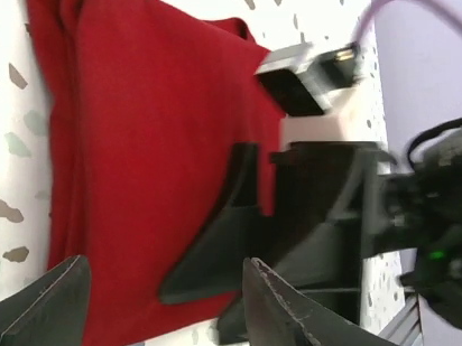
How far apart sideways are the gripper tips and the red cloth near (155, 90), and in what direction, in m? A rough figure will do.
Should be 0.01 metres to the left.
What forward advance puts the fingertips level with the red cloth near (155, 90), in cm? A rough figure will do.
15 centimetres from the fingertips.
